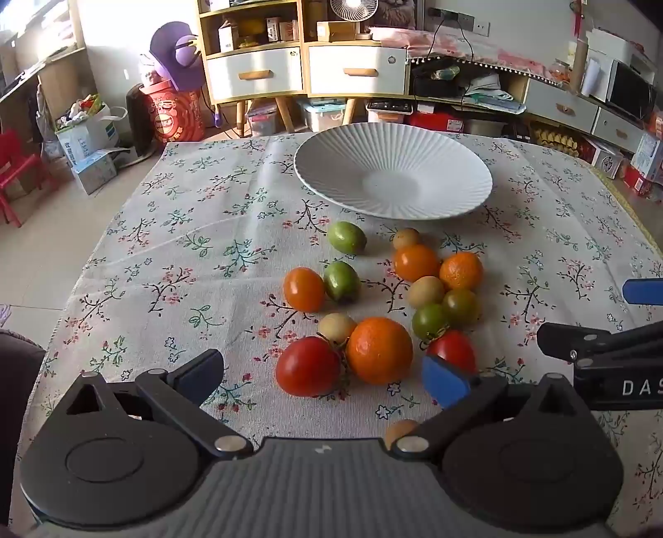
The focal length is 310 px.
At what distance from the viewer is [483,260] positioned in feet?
0.820

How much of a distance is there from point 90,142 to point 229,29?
2.700ft

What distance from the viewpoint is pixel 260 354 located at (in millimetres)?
210

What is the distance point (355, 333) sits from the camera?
182 millimetres

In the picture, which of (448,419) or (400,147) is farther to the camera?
(400,147)

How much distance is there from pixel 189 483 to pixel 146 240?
0.311 metres

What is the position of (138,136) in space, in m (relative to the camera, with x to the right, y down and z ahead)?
(-0.808, -0.649, 1.073)

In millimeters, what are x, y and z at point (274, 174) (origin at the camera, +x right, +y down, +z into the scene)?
(-57, -129, 347)

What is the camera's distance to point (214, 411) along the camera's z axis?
0.181 meters

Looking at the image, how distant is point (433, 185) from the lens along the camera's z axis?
1.025 feet

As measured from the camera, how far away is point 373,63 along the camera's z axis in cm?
90.5

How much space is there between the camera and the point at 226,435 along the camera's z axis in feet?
0.214

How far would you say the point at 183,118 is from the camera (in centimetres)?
110.6

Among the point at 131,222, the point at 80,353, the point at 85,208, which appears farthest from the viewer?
the point at 85,208

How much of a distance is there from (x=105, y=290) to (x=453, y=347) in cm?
30.6

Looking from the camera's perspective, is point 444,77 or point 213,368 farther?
point 444,77

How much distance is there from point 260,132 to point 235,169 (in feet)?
3.143
